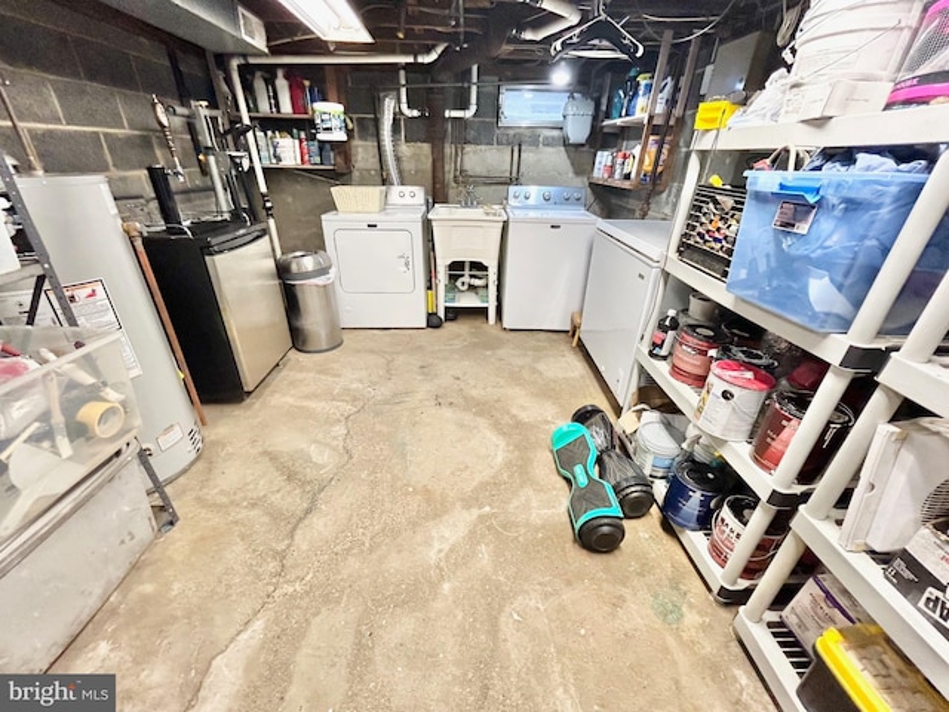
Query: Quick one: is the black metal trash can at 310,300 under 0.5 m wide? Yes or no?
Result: Yes.
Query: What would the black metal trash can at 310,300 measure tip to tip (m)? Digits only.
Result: 0.65
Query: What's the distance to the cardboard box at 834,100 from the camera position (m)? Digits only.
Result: 1.13
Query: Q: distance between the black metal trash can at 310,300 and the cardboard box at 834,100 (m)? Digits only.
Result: 2.68
